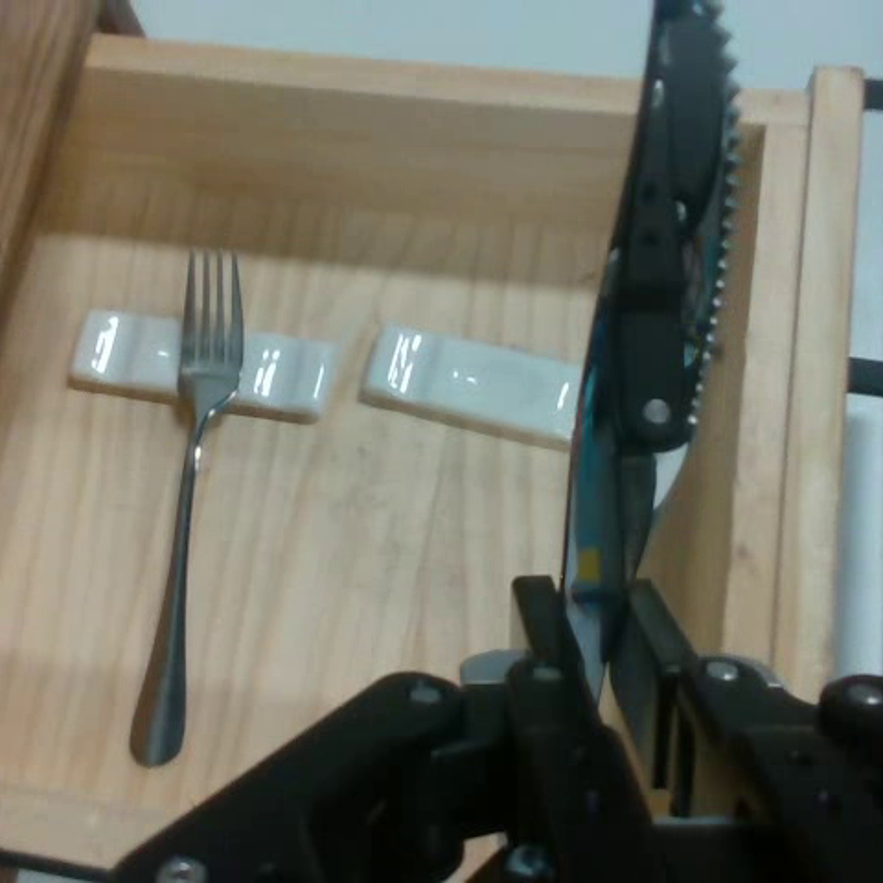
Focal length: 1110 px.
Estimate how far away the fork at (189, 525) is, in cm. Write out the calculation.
Real size ≈ 21.8 cm
Edges: (161, 763), (222, 256)
Size in pixels = √((222 - 161)² + (763 - 256)²) = 511 px
Depth = focal length × real size / size in pixels = 1110 × 21.8 / 511 = 47.4 cm
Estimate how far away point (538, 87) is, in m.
0.441
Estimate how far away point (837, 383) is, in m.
0.391
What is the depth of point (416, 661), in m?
0.439
